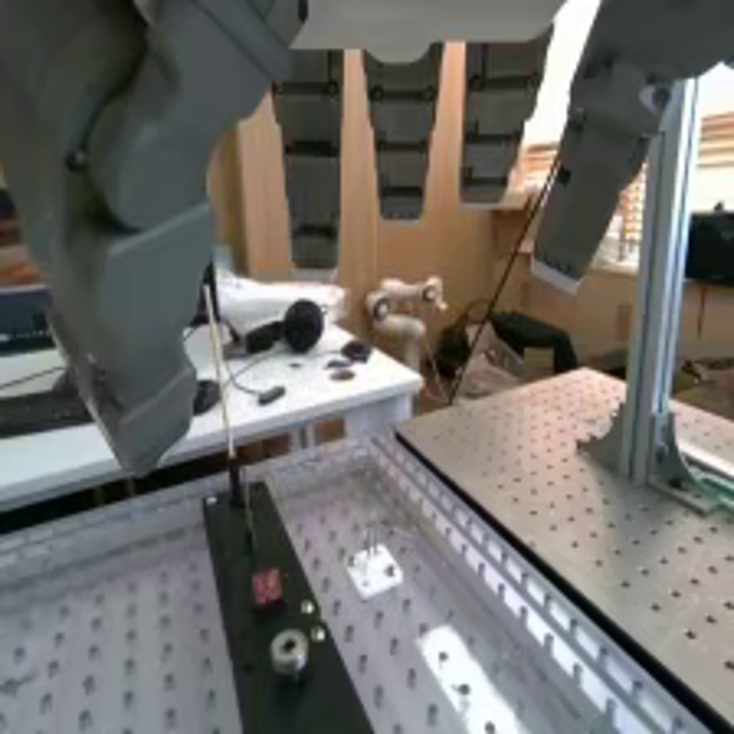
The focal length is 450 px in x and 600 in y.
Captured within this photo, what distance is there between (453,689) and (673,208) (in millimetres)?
392

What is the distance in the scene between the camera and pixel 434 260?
3.17m

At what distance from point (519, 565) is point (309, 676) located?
0.618 ft

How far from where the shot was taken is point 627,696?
27.5 centimetres

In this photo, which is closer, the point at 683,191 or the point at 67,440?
the point at 683,191

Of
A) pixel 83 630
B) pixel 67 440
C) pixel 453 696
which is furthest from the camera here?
pixel 67 440

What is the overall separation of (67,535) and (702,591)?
1.843ft

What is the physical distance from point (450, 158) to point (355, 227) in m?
0.83

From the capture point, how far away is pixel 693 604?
33.3cm

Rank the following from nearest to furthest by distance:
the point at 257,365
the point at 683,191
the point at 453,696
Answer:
the point at 453,696 → the point at 683,191 → the point at 257,365

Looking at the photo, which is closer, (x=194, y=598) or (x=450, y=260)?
(x=194, y=598)

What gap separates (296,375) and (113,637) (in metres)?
0.69

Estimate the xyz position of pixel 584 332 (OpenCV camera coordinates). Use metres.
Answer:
(1.291, -0.151, 2.709)

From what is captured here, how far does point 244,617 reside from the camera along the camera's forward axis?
1.081ft

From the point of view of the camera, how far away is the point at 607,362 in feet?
6.86

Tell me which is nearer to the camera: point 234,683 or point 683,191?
point 234,683

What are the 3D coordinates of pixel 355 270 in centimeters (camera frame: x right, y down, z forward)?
(-10.4, -45.9, 287.8)

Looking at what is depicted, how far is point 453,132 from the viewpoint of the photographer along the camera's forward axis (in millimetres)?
3103

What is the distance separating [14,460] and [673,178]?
948mm

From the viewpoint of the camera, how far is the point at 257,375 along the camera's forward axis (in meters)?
1.02

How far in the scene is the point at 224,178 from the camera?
2.54 metres

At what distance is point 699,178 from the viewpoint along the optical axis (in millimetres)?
2280

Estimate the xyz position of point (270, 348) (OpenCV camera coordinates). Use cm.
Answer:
(-26.1, -3.2, 116.0)
